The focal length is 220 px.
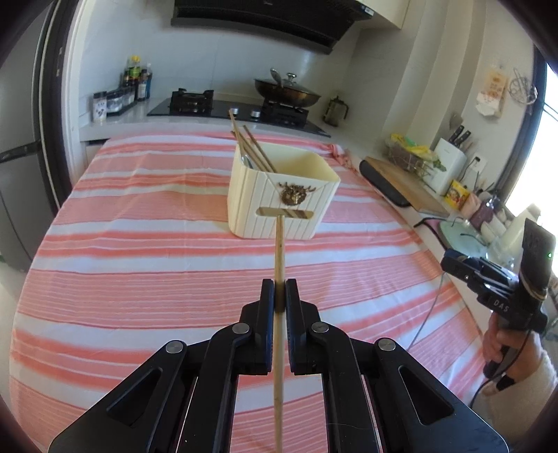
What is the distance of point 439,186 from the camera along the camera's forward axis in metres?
0.777

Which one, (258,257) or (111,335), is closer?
(111,335)

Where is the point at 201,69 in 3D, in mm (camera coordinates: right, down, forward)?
(-409, -872, 870)

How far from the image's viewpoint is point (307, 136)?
0.759 metres

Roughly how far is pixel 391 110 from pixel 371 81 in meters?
0.247

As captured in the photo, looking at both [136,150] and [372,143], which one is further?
[372,143]

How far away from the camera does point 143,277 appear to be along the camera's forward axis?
0.245 metres

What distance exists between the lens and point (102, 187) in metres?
0.346

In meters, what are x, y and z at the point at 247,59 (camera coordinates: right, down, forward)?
(-0.161, -0.941, 0.902)

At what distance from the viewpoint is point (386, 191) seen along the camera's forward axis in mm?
614

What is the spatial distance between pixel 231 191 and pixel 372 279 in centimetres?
29.9

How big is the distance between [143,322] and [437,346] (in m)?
0.461

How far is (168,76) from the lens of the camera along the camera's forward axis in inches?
32.73

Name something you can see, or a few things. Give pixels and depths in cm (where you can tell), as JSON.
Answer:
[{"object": "pale wooden chopstick", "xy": [279, 251]}, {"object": "cream ribbed utensil holder", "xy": [279, 199], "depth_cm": 31.4}]

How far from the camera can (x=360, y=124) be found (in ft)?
3.307

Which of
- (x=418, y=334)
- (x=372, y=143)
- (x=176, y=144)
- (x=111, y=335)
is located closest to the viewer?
(x=111, y=335)

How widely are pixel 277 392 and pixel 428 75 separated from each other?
131.7 cm

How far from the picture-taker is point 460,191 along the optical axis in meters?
0.708
